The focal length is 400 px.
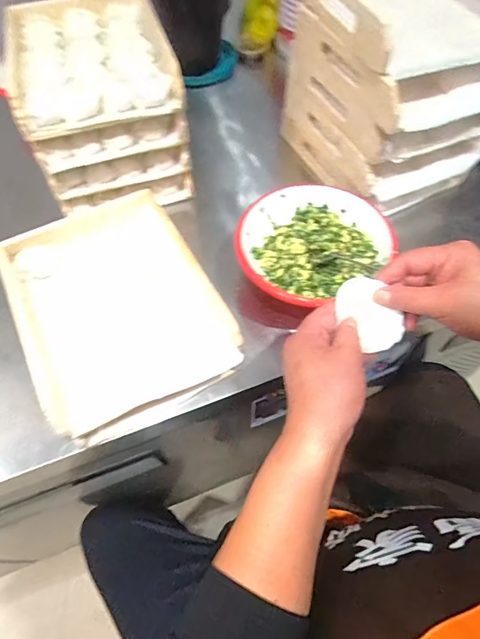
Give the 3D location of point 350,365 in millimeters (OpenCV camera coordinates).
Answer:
(93, 38, 337)

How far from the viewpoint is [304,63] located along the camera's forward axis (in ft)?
1.943

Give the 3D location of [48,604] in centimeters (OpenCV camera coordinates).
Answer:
(-48.3, 72.1, 101.6)

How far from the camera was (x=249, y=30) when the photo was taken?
928 millimetres

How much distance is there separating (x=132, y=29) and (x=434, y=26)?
16.20 inches

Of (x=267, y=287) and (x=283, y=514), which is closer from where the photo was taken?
(x=283, y=514)

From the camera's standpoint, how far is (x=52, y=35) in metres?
0.564

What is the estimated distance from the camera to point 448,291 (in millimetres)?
354

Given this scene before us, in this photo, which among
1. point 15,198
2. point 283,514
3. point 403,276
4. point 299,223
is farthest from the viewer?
point 15,198

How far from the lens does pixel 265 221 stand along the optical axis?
0.547 meters

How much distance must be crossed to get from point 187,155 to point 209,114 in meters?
0.299

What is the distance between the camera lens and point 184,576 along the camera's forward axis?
552mm

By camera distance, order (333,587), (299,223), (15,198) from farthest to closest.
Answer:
(15,198) → (299,223) → (333,587)

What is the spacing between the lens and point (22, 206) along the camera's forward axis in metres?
0.687

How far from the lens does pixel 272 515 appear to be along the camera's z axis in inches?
11.67

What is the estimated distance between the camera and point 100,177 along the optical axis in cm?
57.0

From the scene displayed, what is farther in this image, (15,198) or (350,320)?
(15,198)

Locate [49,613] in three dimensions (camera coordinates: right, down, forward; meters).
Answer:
(-0.477, 0.738, 1.011)

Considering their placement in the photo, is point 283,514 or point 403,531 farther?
point 403,531

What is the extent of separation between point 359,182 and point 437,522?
0.425m

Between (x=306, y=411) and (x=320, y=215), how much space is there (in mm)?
318

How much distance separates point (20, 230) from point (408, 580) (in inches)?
29.28

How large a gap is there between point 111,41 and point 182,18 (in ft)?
0.907
